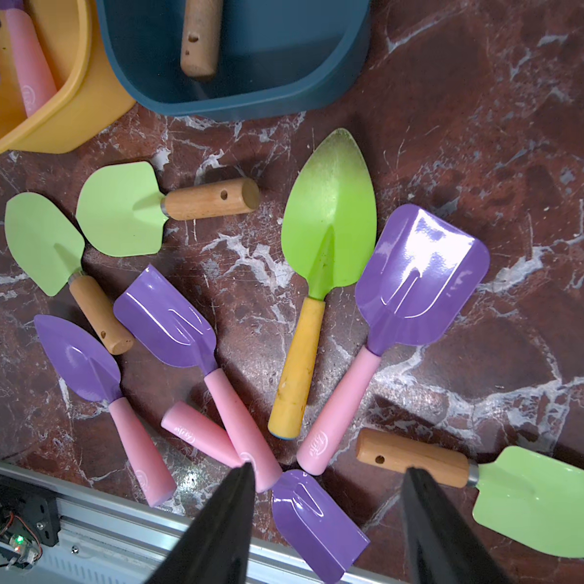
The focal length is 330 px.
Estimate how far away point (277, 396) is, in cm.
25.2
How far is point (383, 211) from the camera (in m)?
0.24
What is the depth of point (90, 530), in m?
0.40
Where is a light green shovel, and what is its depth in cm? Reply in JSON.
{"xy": [546, 503], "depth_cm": 23.8}
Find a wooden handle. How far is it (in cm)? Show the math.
Pixel: (387, 451)
Edges: (357, 443), (468, 472)
Size in pixels = √((468 - 357)² + (472 - 443)²) = 115 px
Real size ≈ 8.3 cm
Distance from the camera = focal length × real size / size in pixels = 330 × 8.3 / 115 = 23.8 cm
